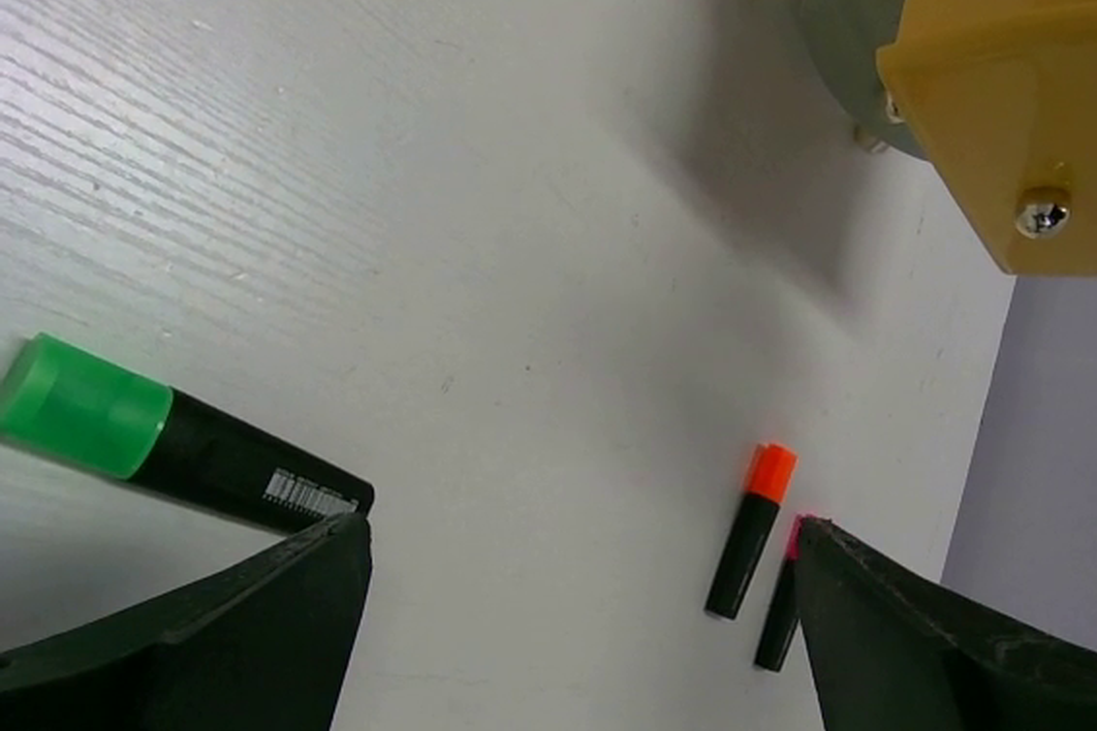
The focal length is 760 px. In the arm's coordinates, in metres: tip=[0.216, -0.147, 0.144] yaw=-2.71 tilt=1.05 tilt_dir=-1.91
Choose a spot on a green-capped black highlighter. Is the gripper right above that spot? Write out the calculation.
Green-capped black highlighter: pixel (80, 410)
Going straight down, the gripper lands at: (277, 450)
Offset right in the picture ≈ -0.049 m
Offset up in the picture ≈ 0.018 m
Picture right, in the arm's axes = (cos(yaw), sin(yaw)) = (cos(-2.71), sin(-2.71)) = (-0.908, -0.418)
Picture up, in the arm's axes = (-sin(yaw), cos(yaw)) = (0.418, -0.908)
Move = offset right * picture right + offset up * picture up = -0.049 * (-0.908, -0.418) + 0.018 * (0.418, -0.908) = (0.052, 0.004) m
New position = tip + move = (0.216, -0.147) + (0.052, 0.004) = (0.268, -0.143) m
Length of the move = sqrt(0.052^2 + 0.004^2) = 0.052 m
Lined up (within 0.02 m)? 0.052 >= 0.02, so no
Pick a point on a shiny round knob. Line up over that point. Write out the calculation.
Shiny round knob: pixel (1043, 212)
Going straight down, the gripper lands at: (277, 450)
Offset right in the picture ≈ 0.284 m
Offset up in the picture ≈ 0.079 m
Picture right, in the arm's axes = (cos(yaw), sin(yaw)) = (cos(-2.71), sin(-2.71)) = (-0.908, -0.418)
Picture up, in the arm's axes = (-sin(yaw), cos(yaw)) = (0.418, -0.908)
Move = offset right * picture right + offset up * picture up = 0.284 * (-0.908, -0.418) + 0.079 * (0.418, -0.908) = (-0.225, -0.190) m
New position = tip + move = (0.216, -0.147) + (-0.225, -0.190) = (-0.009, -0.337) m
Length of the move = sqrt((-0.225)^2 + (-0.190)^2) = 0.294 m
Already lined up (within 0.02 m)? 0.294 >= 0.02, so no
